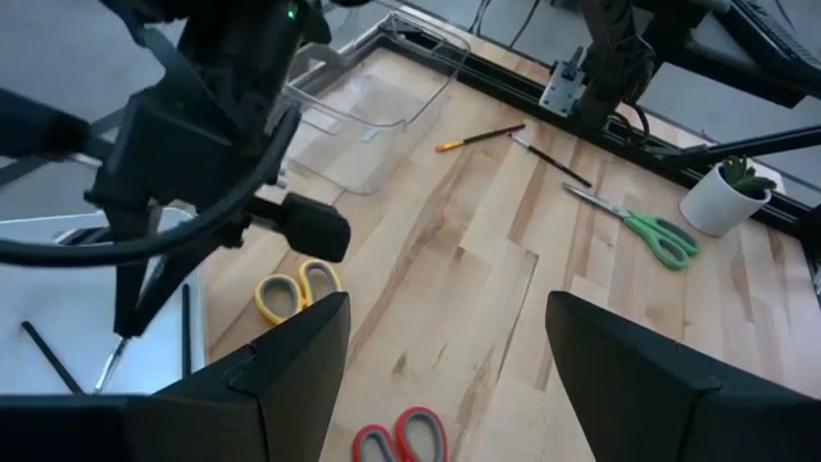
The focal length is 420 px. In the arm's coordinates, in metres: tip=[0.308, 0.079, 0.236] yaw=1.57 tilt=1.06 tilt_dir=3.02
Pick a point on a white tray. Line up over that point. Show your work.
White tray: pixel (60, 299)
Going straight down, the gripper lands: below the picture
Error right in the picture ≈ -0.247 m
Error up in the picture ≈ 0.116 m
Picture right, in the arm's axes = (cos(yaw), sin(yaw)) = (cos(1.57), sin(1.57)) = (0.001, 1.000)
Picture up, in the arm's axes = (-sin(yaw), cos(yaw)) = (-1.000, 0.001)
Move = error right * picture right + error up * picture up = -0.247 * (0.001, 1.000) + 0.116 * (-1.000, 0.001) = (-0.116, -0.247) m
Target = tip + move = (0.308, 0.079) + (-0.116, -0.247) = (0.192, -0.168) m
Length of the move = sqrt((-0.116)^2 + (-0.247)^2) = 0.273 m
Already lined up (within 0.02 m)? 0.273 >= 0.02, so no
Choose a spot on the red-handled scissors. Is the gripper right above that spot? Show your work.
Red-handled scissors: pixel (414, 415)
Going straight down, the gripper lands: below the picture
Error right in the picture ≈ 0.043 m
Error up in the picture ≈ 0.048 m
Picture right, in the arm's axes = (cos(yaw), sin(yaw)) = (cos(1.57), sin(1.57)) = (0.001, 1.000)
Picture up, in the arm's axes = (-sin(yaw), cos(yaw)) = (-1.000, 0.001)
Move = error right * picture right + error up * picture up = 0.043 * (0.001, 1.000) + 0.048 * (-1.000, 0.001) = (-0.048, 0.043) m
Target = tip + move = (0.308, 0.079) + (-0.048, 0.043) = (0.260, 0.122) m
Length of the move = sqrt((-0.048)^2 + 0.043^2) = 0.064 m
Lined up (within 0.02 m)? 0.064 >= 0.02, so no
